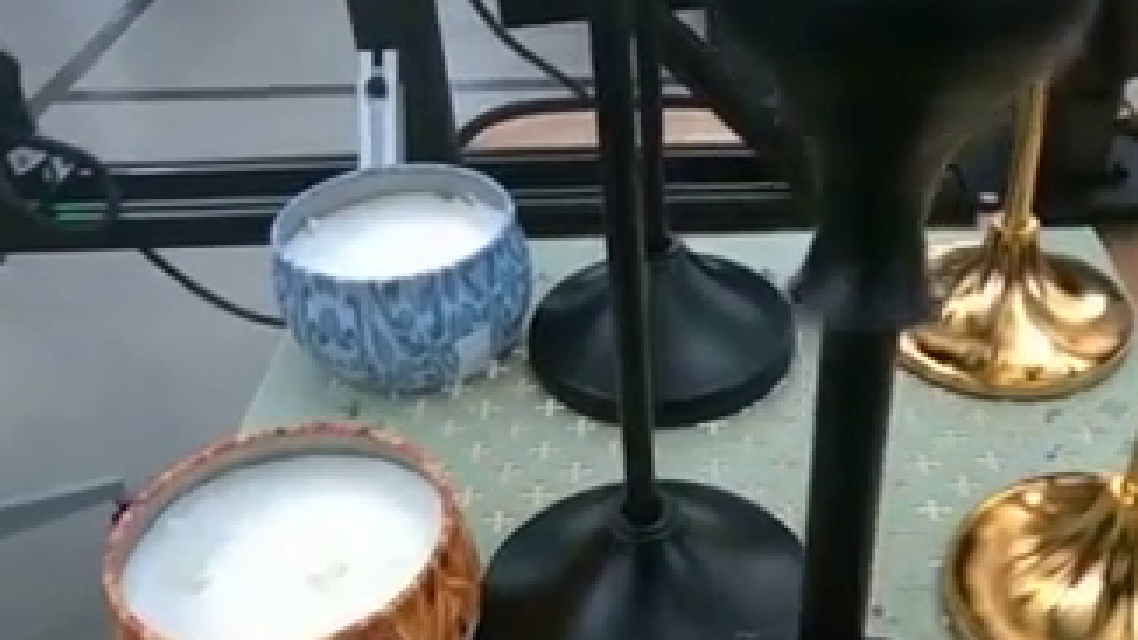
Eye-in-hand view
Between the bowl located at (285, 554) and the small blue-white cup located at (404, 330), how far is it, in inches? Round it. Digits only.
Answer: 3
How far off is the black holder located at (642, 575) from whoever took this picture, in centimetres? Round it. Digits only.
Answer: 21
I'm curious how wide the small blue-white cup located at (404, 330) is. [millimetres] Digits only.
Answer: 59
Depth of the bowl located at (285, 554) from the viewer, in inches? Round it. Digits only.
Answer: 8
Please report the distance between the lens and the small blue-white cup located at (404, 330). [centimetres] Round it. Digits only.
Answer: 26
